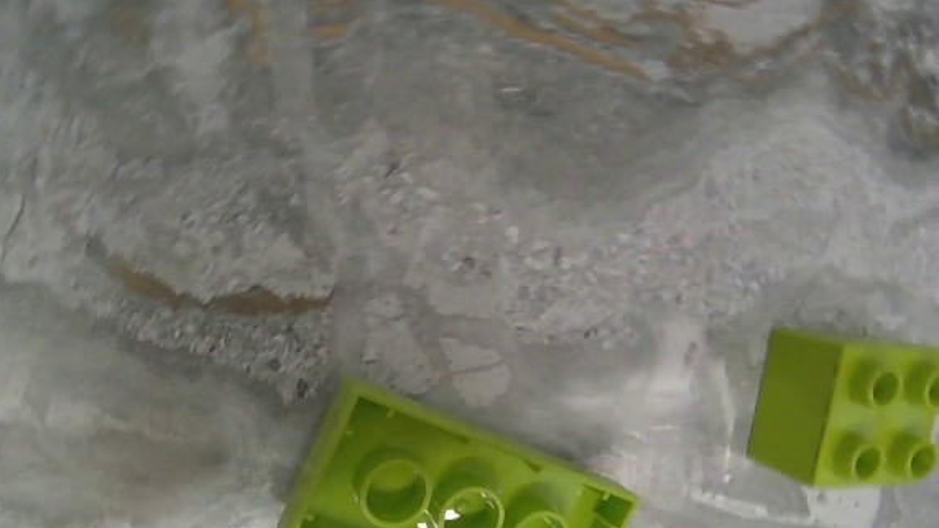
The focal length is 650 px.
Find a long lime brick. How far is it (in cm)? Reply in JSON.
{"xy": [454, 525], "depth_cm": 12.3}
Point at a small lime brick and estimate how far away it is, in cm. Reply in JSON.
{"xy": [844, 405], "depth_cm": 13.3}
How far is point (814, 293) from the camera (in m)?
0.149
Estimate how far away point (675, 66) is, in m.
0.126
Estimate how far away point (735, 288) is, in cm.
14.2
